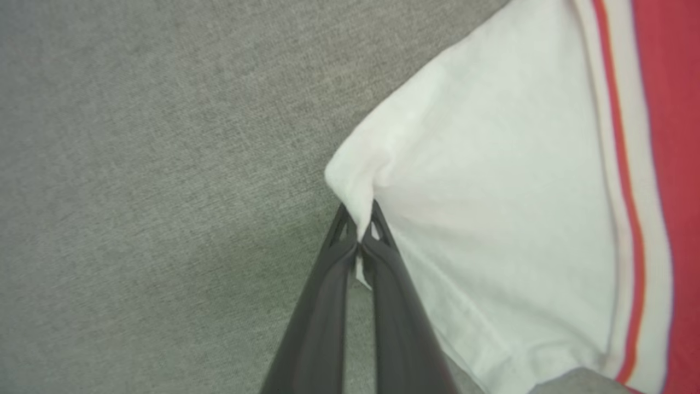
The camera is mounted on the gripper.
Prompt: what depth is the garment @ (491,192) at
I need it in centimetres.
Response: 10.3

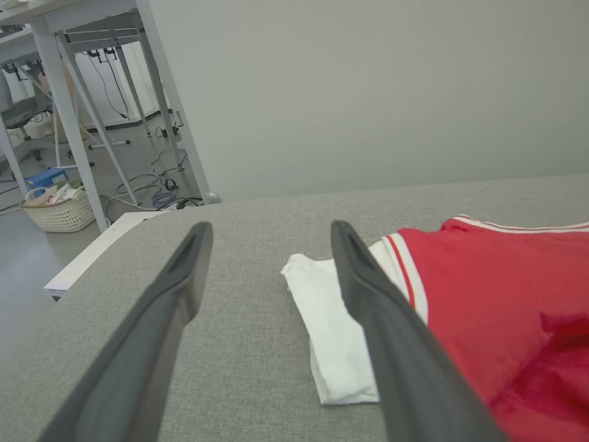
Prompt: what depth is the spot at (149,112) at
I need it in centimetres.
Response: 263.6

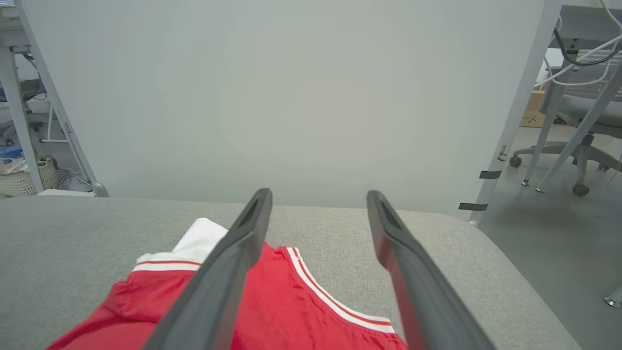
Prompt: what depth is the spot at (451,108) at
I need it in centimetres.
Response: 49.3

